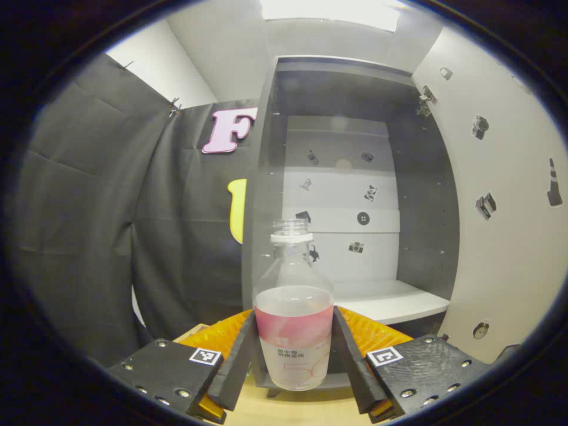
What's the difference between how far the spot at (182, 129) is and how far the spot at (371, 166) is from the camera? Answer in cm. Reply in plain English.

Roughly 33.6 centimetres farther from the camera.

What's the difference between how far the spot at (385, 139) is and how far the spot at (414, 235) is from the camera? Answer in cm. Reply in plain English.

Roughly 16.0 centimetres farther from the camera.

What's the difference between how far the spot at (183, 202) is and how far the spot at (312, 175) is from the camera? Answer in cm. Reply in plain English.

Roughly 21.7 centimetres farther from the camera.

